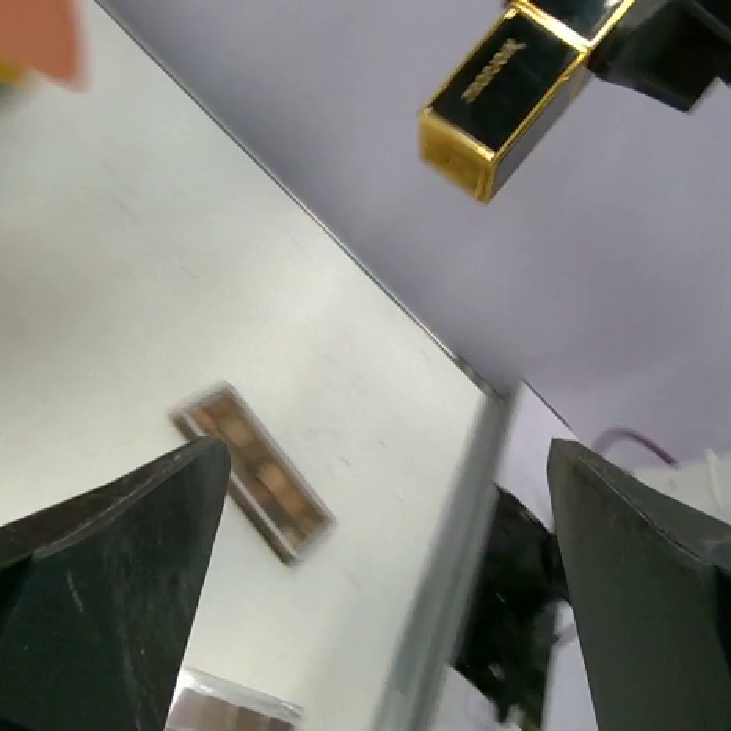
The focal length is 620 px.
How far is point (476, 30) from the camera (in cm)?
58.2
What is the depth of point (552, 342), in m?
0.737
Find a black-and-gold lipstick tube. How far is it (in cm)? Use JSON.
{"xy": [524, 71], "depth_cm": 16.8}
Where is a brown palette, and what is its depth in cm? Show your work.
Position in the image: (278, 501)
Endpoints: (198, 398), (313, 545)
Size in the image = √((313 - 198)² + (545 - 398)²) = 187 px
True size ≈ 13.1 cm
Depth = focal length × true size / size in the image = 620 × 13.1 / 187 = 43.4 cm
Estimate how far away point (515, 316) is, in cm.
73.2
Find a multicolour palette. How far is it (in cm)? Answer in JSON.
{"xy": [218, 717], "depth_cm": 33.6}
